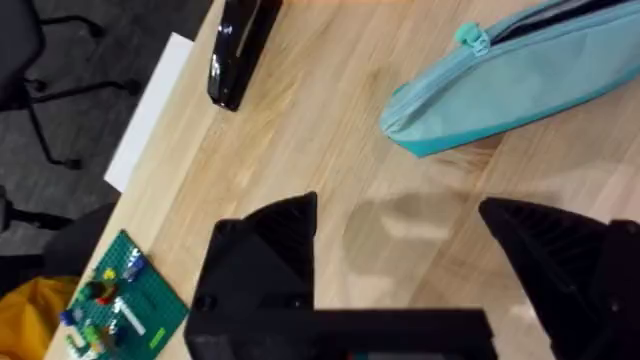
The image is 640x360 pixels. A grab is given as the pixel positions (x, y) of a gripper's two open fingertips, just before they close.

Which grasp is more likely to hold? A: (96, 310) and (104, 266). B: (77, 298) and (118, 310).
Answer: A

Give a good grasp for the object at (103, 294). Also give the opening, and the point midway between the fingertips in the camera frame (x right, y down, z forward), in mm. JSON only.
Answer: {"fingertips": [[96, 307], [109, 269]], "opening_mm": 57, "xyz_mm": [-298, 145, 509]}

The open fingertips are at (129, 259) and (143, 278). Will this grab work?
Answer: Yes

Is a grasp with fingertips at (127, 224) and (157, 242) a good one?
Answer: No

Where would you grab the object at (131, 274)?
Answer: [[128, 262], [148, 276]]

